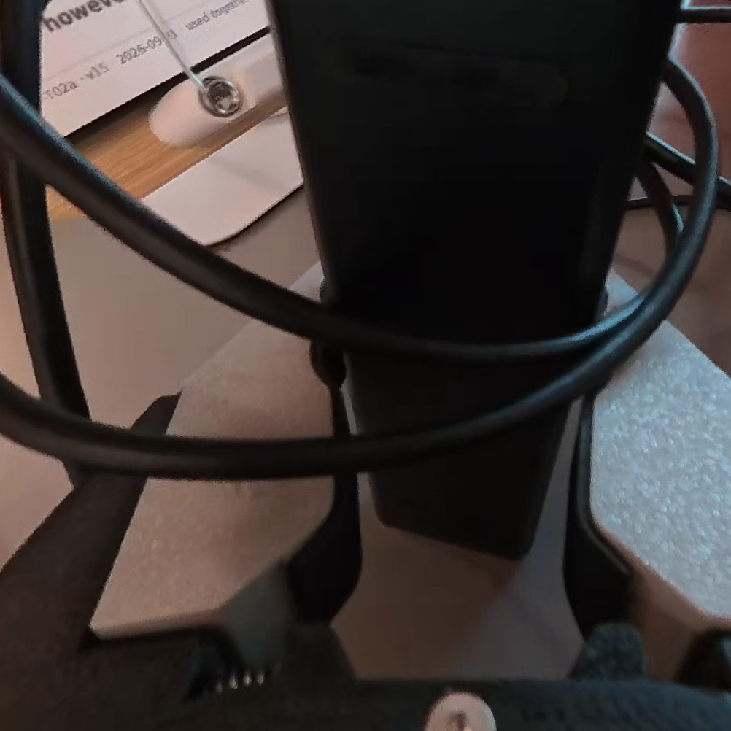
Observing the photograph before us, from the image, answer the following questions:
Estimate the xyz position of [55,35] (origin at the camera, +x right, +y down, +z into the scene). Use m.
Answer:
(-0.080, -0.089, 0.166)

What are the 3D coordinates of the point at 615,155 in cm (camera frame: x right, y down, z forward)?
(3.2, -2.7, 6.9)

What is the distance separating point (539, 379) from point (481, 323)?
1.4cm

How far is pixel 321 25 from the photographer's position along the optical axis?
0.07 m

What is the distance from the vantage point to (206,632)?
6.8 cm

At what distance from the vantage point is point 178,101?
0.18m

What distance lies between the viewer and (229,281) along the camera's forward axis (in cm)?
7.2

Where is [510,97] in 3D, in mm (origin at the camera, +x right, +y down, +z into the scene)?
(18, -33, 67)

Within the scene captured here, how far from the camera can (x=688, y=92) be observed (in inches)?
4.62

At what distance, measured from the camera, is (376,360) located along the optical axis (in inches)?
4.40

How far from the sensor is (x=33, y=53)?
78mm

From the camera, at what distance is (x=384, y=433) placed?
7.9 centimetres

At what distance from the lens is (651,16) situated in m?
0.06
